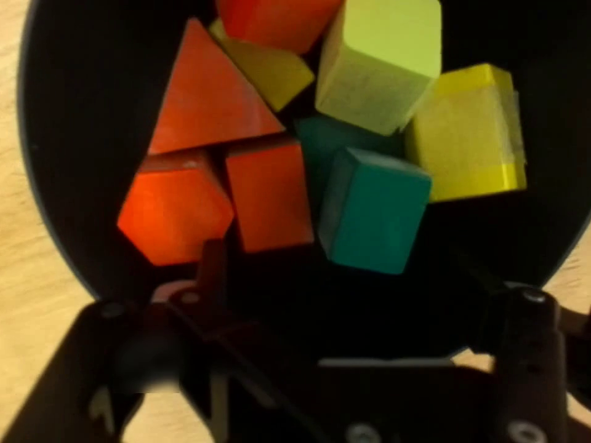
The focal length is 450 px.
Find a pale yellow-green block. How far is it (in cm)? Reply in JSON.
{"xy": [387, 55], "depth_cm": 12.1}
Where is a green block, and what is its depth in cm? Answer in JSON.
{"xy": [378, 213], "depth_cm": 13.3}
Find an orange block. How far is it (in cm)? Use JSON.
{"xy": [175, 213], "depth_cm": 15.1}
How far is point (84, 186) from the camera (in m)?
0.150
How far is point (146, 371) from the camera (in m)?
0.112
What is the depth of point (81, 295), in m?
0.217
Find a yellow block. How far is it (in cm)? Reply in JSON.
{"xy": [467, 135], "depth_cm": 14.0}
